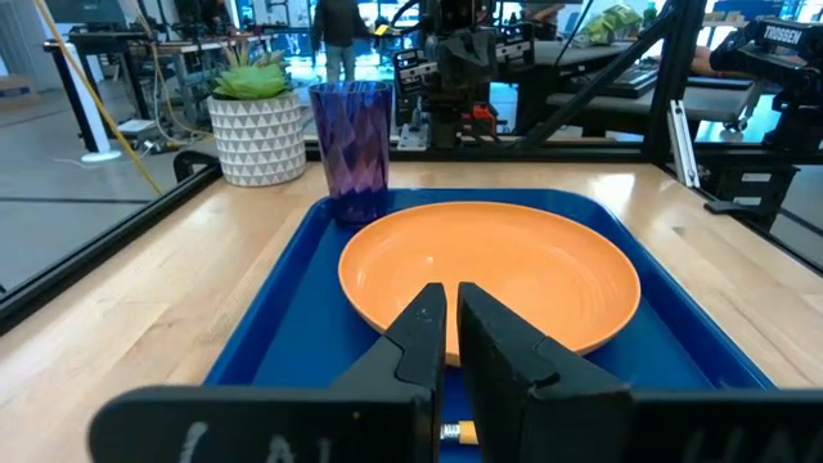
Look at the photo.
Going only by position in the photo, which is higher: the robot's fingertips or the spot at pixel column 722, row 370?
the robot's fingertips
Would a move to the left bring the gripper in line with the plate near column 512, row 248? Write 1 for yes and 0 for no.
0
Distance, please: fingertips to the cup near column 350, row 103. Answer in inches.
14.4
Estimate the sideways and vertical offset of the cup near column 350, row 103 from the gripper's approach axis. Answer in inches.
3.1 to the left / 1.5 up
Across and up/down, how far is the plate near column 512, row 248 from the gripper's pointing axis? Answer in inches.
3.7 to the right / 4.3 down
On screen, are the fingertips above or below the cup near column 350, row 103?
below
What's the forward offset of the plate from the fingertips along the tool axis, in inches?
12.5
